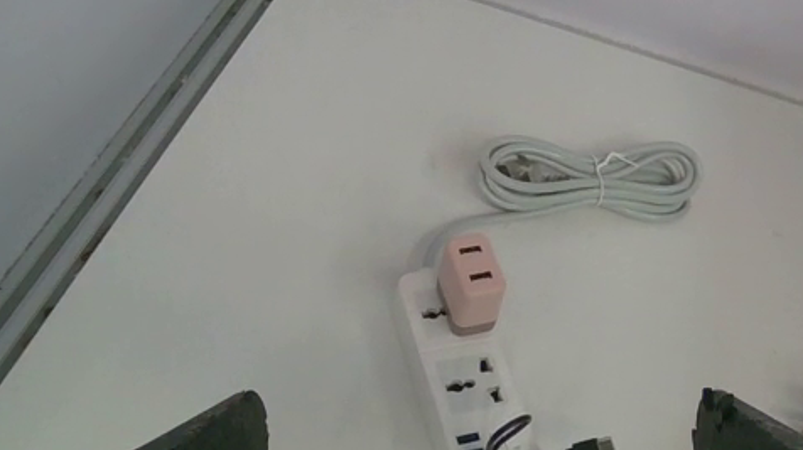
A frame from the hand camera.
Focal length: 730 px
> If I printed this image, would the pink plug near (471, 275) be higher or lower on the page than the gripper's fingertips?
higher
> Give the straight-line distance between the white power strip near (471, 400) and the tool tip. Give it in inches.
10 inches
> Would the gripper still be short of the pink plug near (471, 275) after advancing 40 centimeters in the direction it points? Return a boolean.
false
